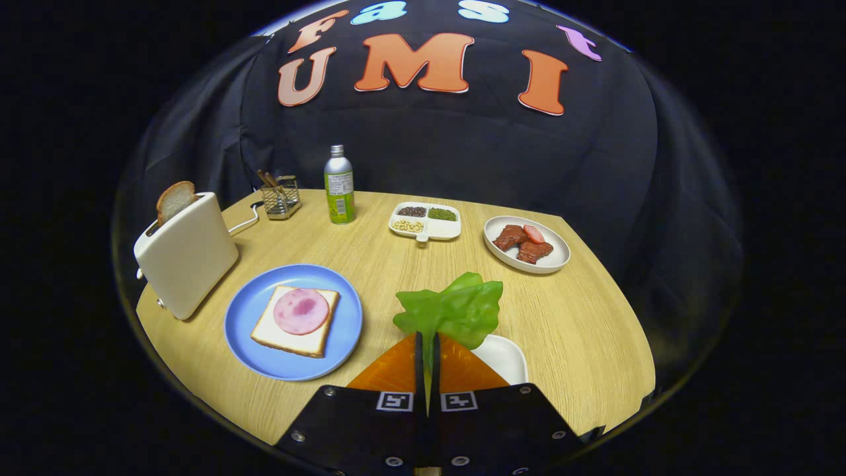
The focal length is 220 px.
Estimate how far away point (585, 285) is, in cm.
35.8
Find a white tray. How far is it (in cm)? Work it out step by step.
Location: (439, 229)
Endpoints: (389, 219), (460, 225)
Span in pixels = sqrt((460 - 389)**2 + (225 - 219)**2) = 71 px
Actual span ~ 16.5 cm
Distance = focal length * actual span / span in pixels = 220 * 16.5 / 71 = 51.1 cm
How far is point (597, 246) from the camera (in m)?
0.731
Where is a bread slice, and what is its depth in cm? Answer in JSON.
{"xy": [307, 344], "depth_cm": 19.9}
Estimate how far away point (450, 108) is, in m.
0.521
